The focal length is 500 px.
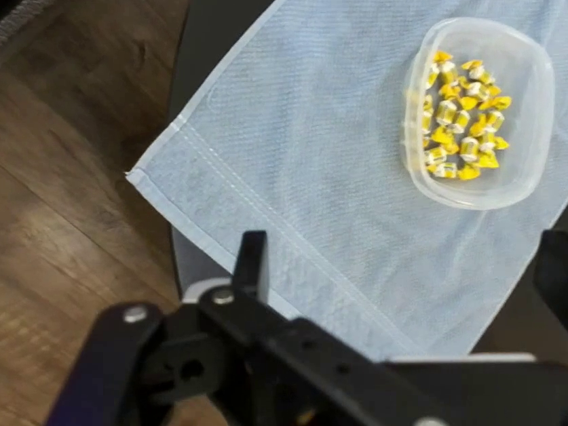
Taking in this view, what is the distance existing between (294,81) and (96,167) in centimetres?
74.7

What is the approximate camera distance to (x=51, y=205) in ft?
3.391

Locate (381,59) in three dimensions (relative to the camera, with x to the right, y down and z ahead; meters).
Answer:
(0.092, -0.145, 0.461)

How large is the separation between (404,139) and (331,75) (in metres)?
0.096

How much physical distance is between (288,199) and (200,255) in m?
0.089

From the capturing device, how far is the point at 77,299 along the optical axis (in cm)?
107.8

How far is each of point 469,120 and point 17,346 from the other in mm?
975

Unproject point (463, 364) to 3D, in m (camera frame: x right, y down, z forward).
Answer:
(0.034, 0.029, 0.094)

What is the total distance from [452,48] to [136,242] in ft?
2.732

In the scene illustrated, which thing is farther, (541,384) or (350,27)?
(350,27)

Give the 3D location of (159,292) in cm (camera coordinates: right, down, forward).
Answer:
(-28.5, 18.3, 116.3)

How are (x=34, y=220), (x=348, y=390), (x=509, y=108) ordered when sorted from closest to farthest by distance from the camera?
(x=348, y=390)
(x=509, y=108)
(x=34, y=220)

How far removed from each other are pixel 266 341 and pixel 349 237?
378 mm

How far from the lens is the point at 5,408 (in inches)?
41.11

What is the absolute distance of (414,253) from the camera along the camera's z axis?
49.8cm

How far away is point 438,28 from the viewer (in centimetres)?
48.0

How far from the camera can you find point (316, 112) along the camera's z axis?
1.441ft

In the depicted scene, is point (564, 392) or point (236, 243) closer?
point (564, 392)

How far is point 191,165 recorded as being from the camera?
0.400 meters

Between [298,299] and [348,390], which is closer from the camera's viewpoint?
[348,390]

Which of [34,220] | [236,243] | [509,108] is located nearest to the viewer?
[236,243]

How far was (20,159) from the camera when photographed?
3.287 ft

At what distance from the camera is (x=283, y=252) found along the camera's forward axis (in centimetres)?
43.6
